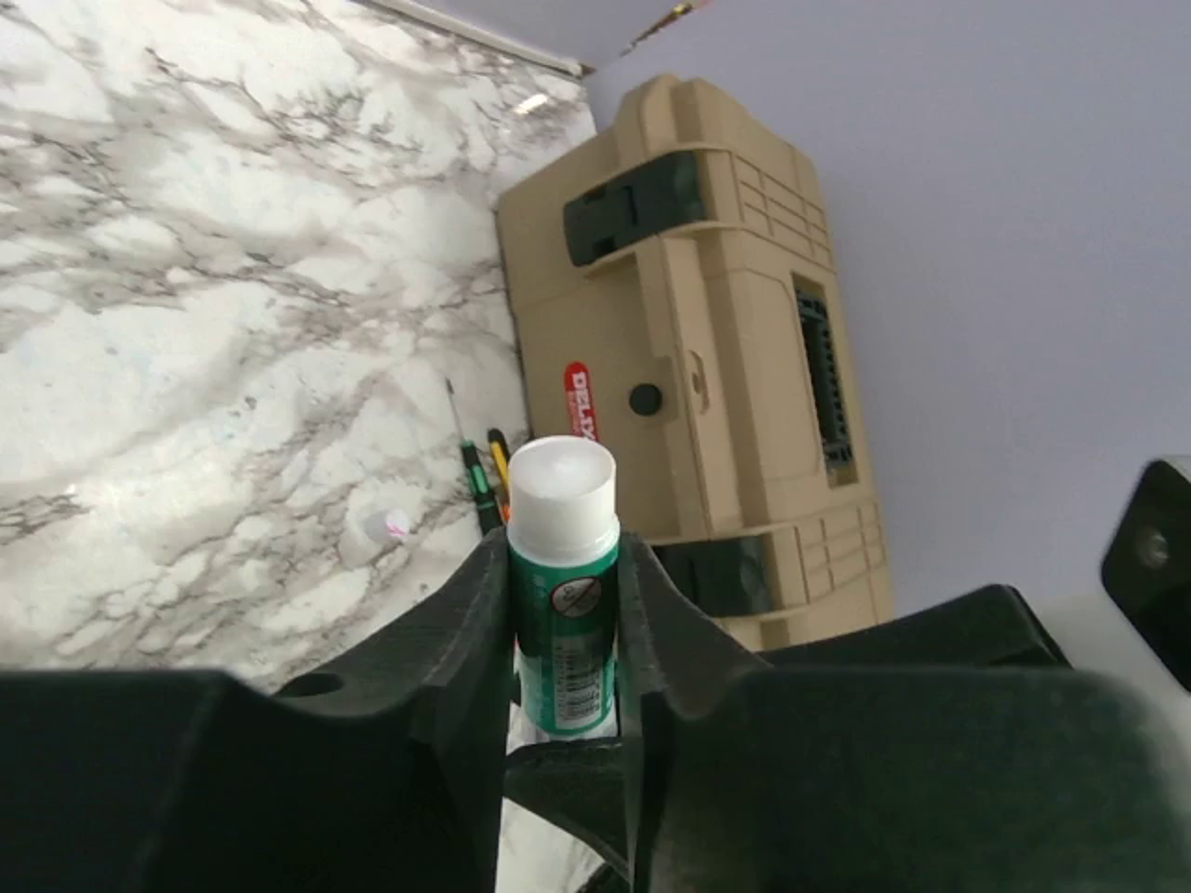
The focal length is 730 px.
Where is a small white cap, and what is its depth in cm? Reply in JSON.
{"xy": [564, 525], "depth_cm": 11.8}
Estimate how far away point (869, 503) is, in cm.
61.5
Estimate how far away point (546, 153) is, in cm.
70.5
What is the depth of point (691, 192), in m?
0.482
